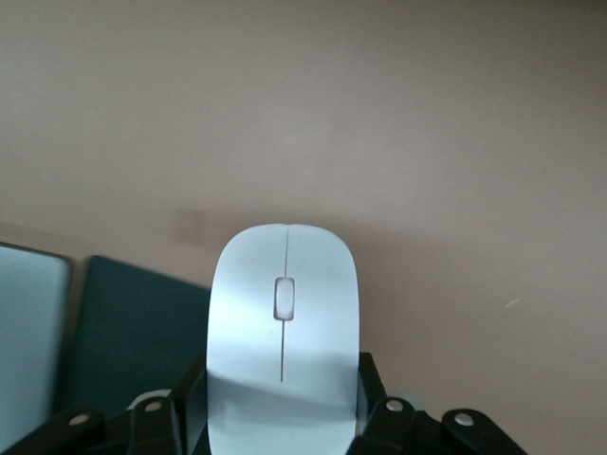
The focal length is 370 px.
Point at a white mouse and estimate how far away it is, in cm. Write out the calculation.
Pixel: (283, 338)
Edge pixels: (208, 339), (358, 339)
Size in pixels = 358 - 208 = 150 px
Actual size ~ 5.8 cm
Depth = focal length * actual size / size in pixels = 370 * 5.8 / 150 = 14.3 cm
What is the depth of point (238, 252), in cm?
15.3
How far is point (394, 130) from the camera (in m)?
0.281
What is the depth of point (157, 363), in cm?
31.1
